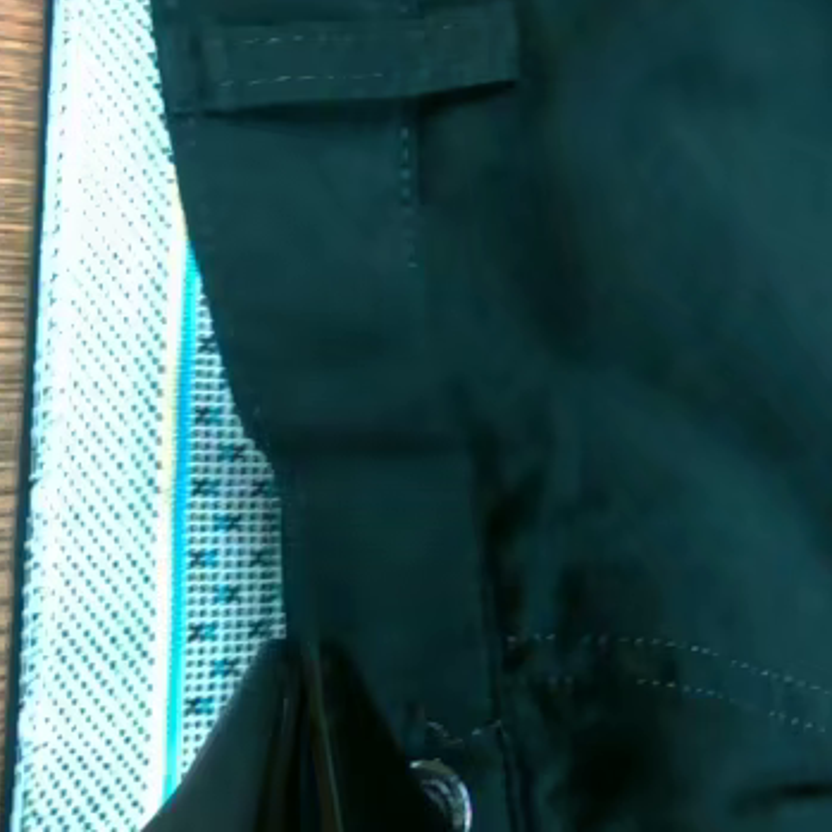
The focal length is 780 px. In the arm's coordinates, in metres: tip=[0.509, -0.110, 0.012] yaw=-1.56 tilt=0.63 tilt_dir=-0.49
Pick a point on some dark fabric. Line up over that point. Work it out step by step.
Dark fabric: at (640, 296)
Where the gripper would land: (258, 643)
Error right in the image ~ 0.074 m
Error up in the image ~ 0.059 m
Image right, in the arm's axes = (cos(yaw), sin(yaw)) = (cos(-1.56), sin(-1.56)) = (0.011, -1.000)
Image up, in the arm's axes = (-sin(yaw), cos(yaw)) = (1.000, 0.011)
Move = error right * image right + error up * image up = 0.074 * (0.011, -1.000) + 0.059 * (1.000, 0.011) = (0.060, -0.073) m
New position = tip + move = (0.509, -0.110) + (0.060, -0.073) = (0.569, -0.183) m
Distance to move = sqrt(0.060**2 + (-0.073)**2) = 0.094 m
Lined up already (within 0.02 m)? 0.094 >= 0.02, so no
